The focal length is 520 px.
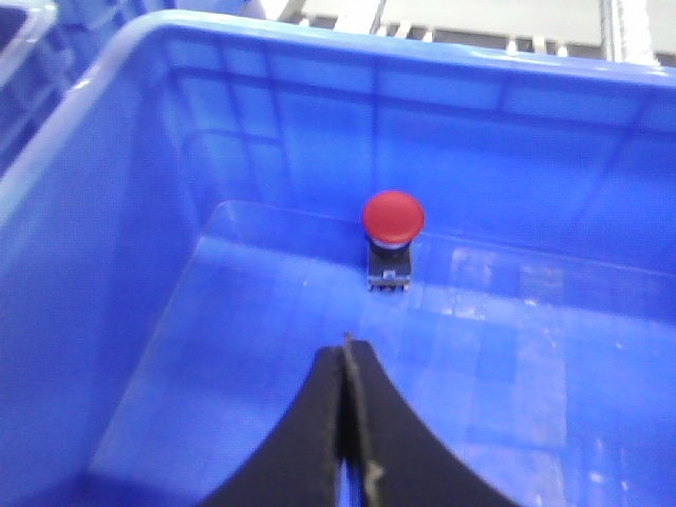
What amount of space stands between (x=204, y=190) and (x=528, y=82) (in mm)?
242

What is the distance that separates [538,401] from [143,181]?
285 millimetres

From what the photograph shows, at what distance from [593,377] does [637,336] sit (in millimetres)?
45

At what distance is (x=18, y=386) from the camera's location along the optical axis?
24.9 centimetres

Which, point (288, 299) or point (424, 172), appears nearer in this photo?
point (424, 172)

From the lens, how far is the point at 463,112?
0.973 ft

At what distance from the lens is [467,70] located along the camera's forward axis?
0.274 meters

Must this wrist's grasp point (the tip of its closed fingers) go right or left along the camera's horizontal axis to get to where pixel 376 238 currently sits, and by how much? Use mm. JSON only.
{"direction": "right", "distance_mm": 23}

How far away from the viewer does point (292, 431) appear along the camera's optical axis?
0.079 metres

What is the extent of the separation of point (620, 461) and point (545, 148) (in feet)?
0.630

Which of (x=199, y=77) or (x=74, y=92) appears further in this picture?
(x=199, y=77)

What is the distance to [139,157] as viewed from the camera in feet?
1.032

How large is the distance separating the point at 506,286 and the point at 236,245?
0.672 feet

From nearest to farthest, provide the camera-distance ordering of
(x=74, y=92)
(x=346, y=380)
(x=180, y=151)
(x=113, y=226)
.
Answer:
(x=346, y=380) < (x=74, y=92) < (x=113, y=226) < (x=180, y=151)

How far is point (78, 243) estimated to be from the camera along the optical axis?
0.897 ft

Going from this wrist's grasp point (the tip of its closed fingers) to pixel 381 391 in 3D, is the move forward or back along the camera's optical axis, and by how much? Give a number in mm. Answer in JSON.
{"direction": "back", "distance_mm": 26}

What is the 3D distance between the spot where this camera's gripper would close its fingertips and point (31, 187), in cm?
19.2

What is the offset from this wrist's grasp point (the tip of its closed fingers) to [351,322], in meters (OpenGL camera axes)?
(0.009, -0.026, -0.253)

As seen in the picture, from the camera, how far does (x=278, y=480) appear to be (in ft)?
0.219

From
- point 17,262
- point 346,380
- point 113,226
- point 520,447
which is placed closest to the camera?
point 346,380

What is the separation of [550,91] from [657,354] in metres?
0.196

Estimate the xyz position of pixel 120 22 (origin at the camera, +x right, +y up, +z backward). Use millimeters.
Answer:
(-151, 154, -371)

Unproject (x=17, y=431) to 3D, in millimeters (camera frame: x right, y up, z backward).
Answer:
(-153, -92, -253)

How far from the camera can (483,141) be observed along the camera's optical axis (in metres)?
0.311

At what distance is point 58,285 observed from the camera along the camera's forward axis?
26.4 cm

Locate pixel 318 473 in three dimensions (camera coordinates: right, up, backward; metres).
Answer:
(-0.002, -0.030, -0.068)

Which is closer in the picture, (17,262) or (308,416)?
(308,416)
